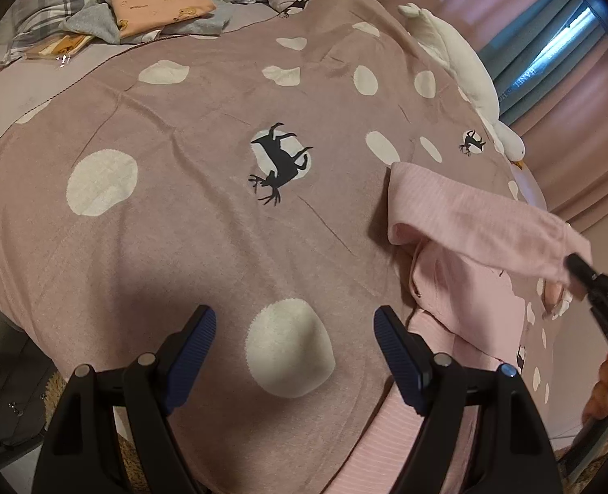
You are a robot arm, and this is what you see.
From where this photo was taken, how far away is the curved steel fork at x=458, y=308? No curved steel fork in view, so I can't say.
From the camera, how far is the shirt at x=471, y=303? 289 mm
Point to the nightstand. I don't see a nightstand.
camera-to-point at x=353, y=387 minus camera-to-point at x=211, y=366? 34 mm
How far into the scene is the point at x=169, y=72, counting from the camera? 221 mm
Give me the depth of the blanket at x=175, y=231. 165 mm
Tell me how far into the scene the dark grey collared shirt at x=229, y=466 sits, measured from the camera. I don't see any dark grey collared shirt in this image.
